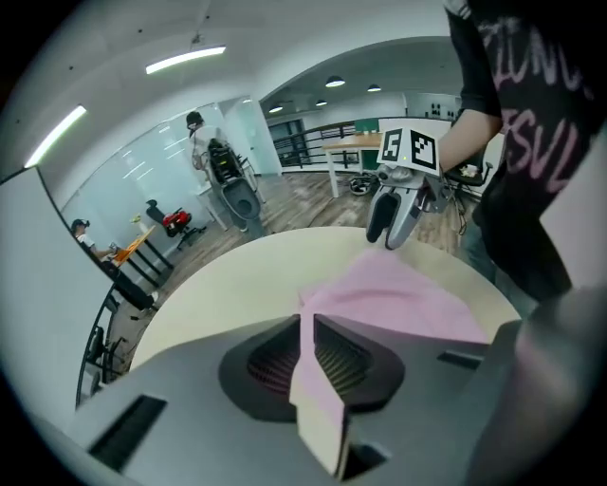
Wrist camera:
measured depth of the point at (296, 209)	2.09 meters
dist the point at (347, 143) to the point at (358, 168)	1.25 meters
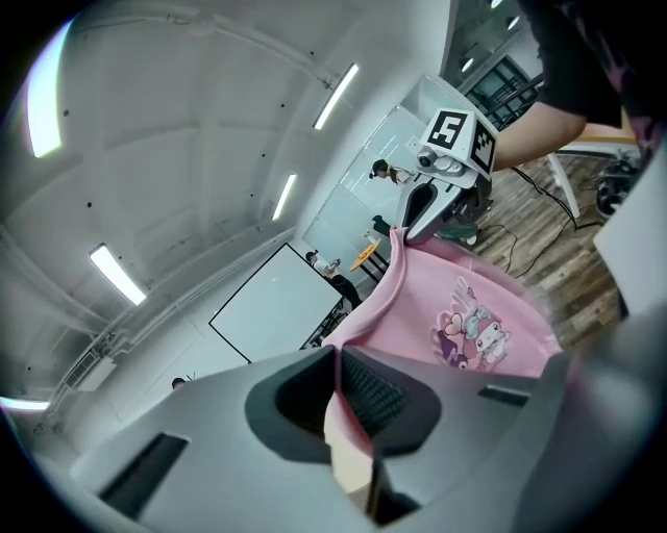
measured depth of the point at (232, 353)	2.61 meters
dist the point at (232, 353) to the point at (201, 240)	2.59 meters
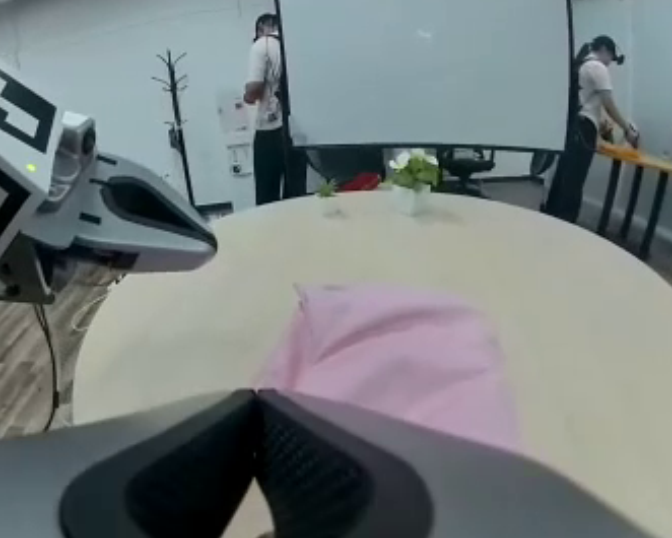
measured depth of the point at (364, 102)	1.19 meters
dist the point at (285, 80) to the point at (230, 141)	1.78 meters
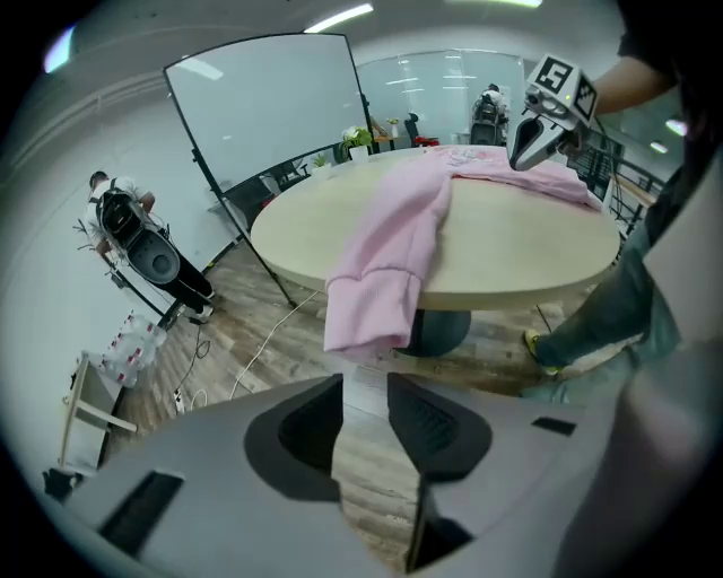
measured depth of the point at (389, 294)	0.13 meters
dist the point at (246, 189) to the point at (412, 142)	2.97 meters
